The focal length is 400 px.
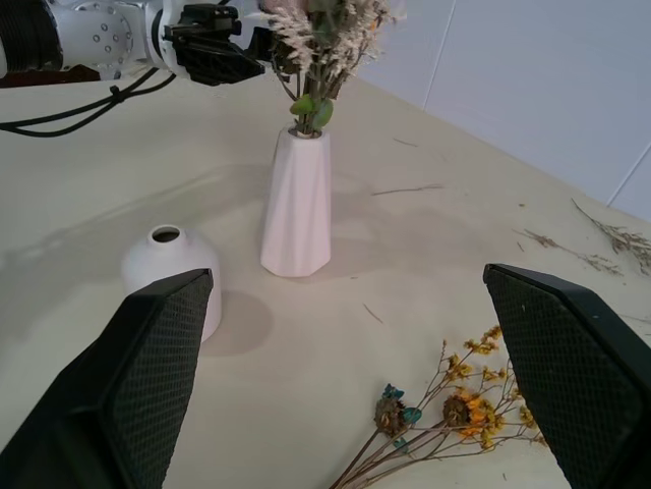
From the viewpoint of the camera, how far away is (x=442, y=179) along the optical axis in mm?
612

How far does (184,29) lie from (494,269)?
0.995 ft

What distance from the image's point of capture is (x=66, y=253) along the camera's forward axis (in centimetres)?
38.9

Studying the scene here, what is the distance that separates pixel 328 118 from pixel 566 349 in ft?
0.985

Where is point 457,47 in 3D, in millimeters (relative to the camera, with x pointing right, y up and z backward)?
(255, 360, -741)

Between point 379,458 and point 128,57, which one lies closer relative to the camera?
point 379,458

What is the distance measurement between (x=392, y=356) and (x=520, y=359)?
271mm

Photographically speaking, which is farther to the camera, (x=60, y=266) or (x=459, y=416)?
(x=60, y=266)

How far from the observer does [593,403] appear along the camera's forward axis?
64 millimetres

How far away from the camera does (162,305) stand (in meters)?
0.074

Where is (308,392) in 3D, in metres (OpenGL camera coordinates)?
(-0.009, -0.118, -0.312)

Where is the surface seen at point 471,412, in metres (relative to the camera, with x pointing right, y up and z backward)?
(0.107, -0.121, -0.281)

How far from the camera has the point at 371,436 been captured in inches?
11.42

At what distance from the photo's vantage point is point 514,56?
67.0 centimetres

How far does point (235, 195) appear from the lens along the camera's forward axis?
502mm

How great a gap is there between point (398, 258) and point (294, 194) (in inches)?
6.35

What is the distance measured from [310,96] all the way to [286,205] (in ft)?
0.312

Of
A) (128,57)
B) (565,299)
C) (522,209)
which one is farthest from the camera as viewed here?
(522,209)

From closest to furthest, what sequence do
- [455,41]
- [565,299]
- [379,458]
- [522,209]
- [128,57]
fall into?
1. [565,299]
2. [379,458]
3. [128,57]
4. [522,209]
5. [455,41]

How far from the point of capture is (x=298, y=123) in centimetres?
34.2

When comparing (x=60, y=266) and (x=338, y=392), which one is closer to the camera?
(x=338, y=392)

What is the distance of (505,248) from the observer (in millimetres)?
493
